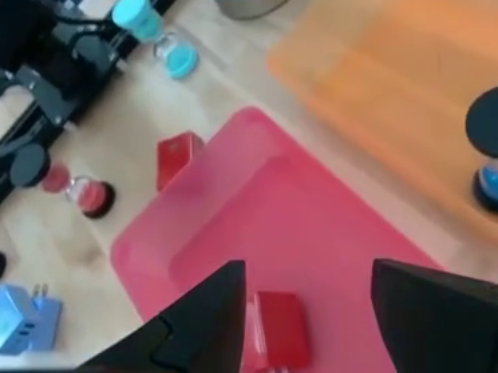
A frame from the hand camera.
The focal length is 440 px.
- how far left right up down to get on the red plug block at (278, 334)
[cm]
- 0.9 centimeters to the left, 14.4 centimeters down
- Looking down the gripper's axis, how far ahead of the tips is the red plug block at (278, 334) (cm)?
- 17.1 centimeters
